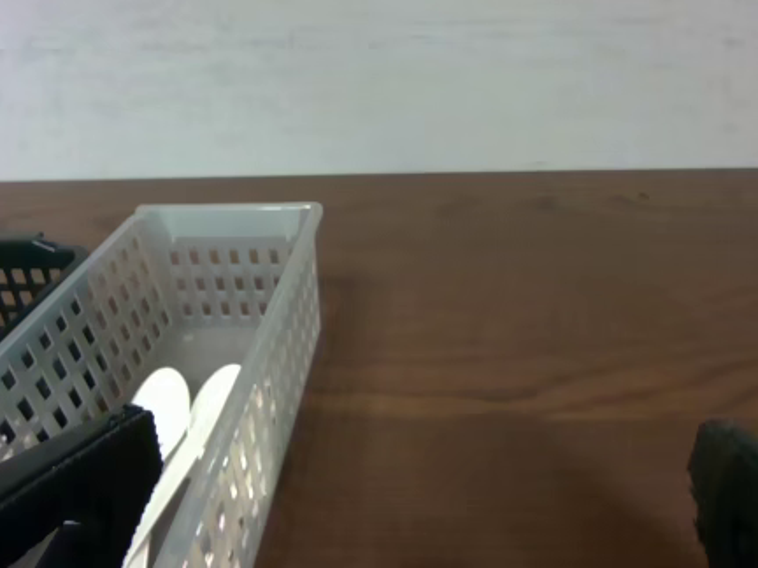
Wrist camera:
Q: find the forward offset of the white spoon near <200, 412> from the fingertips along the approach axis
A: roughly 16.9 centimetres
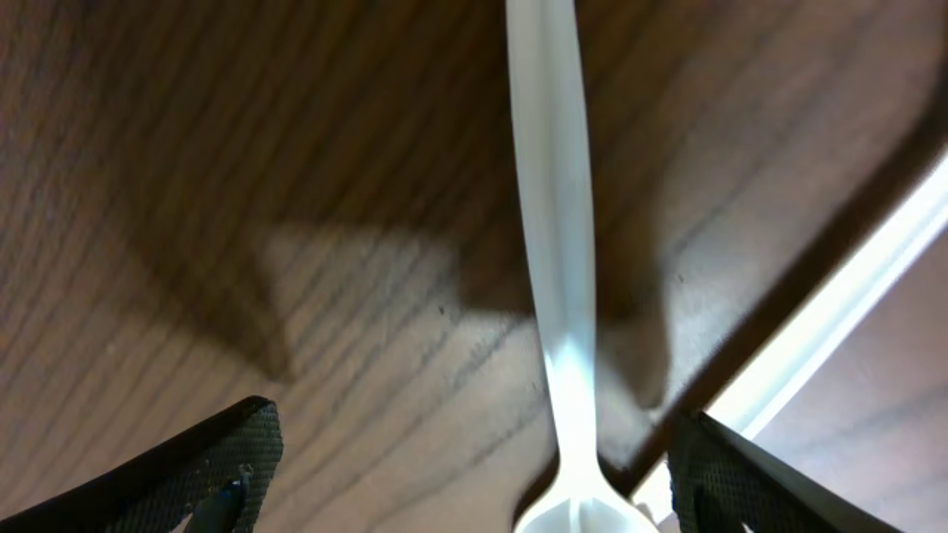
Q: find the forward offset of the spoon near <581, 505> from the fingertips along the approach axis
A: roughly 0.6 centimetres
